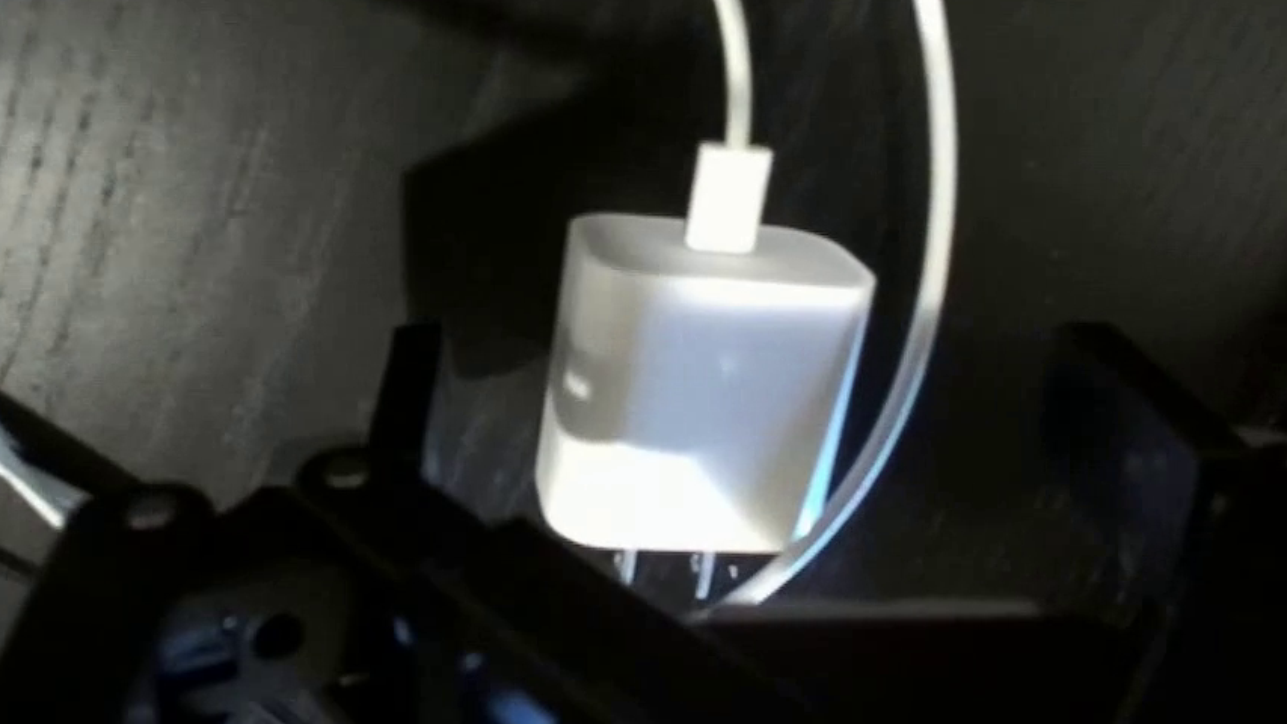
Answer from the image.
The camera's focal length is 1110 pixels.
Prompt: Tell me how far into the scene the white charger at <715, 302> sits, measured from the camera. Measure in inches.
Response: 5.8 inches, roughly.

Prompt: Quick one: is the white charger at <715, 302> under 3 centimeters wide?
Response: Nope.

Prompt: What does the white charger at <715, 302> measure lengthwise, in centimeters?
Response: I'd put the white charger at <715, 302> at 5.8 centimeters.

